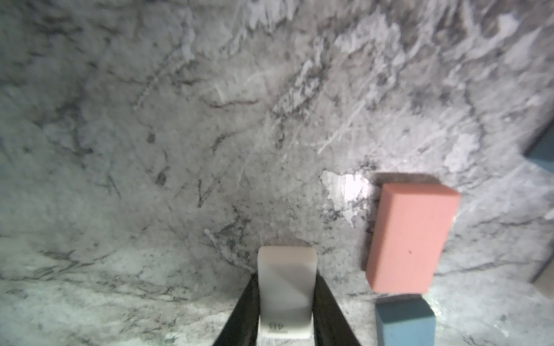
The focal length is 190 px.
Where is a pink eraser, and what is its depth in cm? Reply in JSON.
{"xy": [416, 212], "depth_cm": 6.8}
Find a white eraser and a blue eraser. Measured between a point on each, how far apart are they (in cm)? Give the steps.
White eraser: pixel (287, 264), depth: about 8.0 cm
Blue eraser: pixel (404, 319), depth: about 9.0 cm
Difference across the image: about 6.1 cm
Depth difference = 9.0 - 8.0 = 1.0 cm
Straight-line distance = sqrt(difference across the image^2 + depth difference^2) = sqrt(6.1^2 + 1.0^2) = 6.2 cm
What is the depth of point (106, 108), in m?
0.067
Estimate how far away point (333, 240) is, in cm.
8.4
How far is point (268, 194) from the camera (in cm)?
7.7
